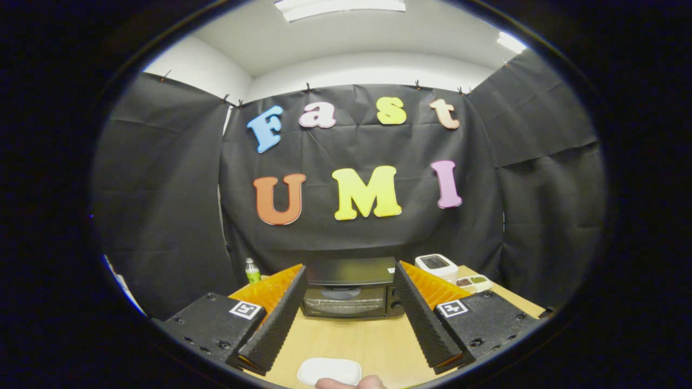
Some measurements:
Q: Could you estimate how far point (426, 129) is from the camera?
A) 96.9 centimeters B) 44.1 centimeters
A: A
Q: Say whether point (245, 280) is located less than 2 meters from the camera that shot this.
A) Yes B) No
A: A
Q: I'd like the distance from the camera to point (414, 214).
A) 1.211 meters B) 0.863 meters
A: B
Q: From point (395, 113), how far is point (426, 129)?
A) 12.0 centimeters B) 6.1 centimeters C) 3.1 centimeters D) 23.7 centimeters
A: D
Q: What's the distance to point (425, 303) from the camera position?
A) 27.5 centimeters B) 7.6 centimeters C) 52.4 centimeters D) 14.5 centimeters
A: B
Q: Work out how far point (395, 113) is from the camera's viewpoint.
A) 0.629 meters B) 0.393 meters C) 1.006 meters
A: C
